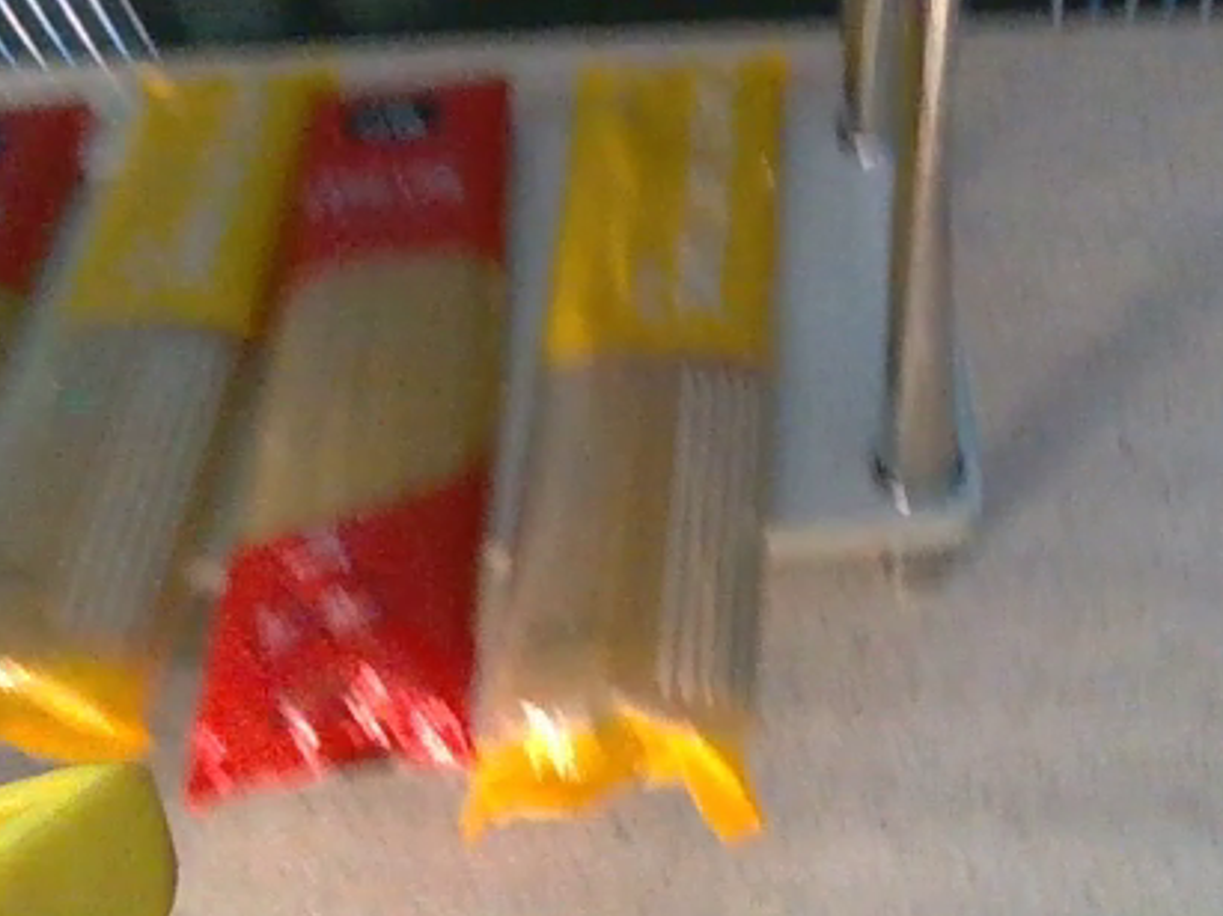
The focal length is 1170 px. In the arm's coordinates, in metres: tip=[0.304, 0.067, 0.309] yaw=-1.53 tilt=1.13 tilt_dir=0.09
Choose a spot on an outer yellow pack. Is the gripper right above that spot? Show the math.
Outer yellow pack: at (623, 614)
Spot straight below the gripper: below the picture
Offset right in the picture: about -0.050 m
Offset up in the picture: about 0.120 m
Picture right, in the arm's axes = (cos(yaw), sin(yaw)) = (cos(-1.53), sin(-1.53)) = (0.041, -0.999)
Picture up, in the arm's axes = (-sin(yaw), cos(yaw)) = (0.999, 0.041)
Move = offset right * picture right + offset up * picture up = -0.050 * (0.041, -0.999) + 0.120 * (0.999, 0.041) = (0.118, 0.055) m
Target = tip + move = (0.304, 0.067) + (0.118, 0.055) = (0.422, 0.122) m
Length of the move = sqrt(0.118^2 + 0.055^2) = 0.130 m
Lined up (within 0.02 m)? 0.130 >= 0.02, so no
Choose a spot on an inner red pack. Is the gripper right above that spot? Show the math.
Inner red pack: at (340, 661)
Spot straight below the gripper: below the picture
Offset right in the picture: about -0.130 m
Offset up in the picture: about 0.110 m
Picture right, in the arm's axes = (cos(yaw), sin(yaw)) = (cos(-1.53), sin(-1.53)) = (0.041, -0.999)
Picture up, in the arm's axes = (-sin(yaw), cos(yaw)) = (0.999, 0.041)
Move = offset right * picture right + offset up * picture up = -0.130 * (0.041, -0.999) + 0.110 * (0.999, 0.041) = (0.105, 0.134) m
Target = tip + move = (0.304, 0.067) + (0.105, 0.134) = (0.409, 0.201) m
Length of the move = sqrt(0.105^2 + 0.134^2) = 0.170 m
Lined up (within 0.02 m)? 0.170 >= 0.02, so no
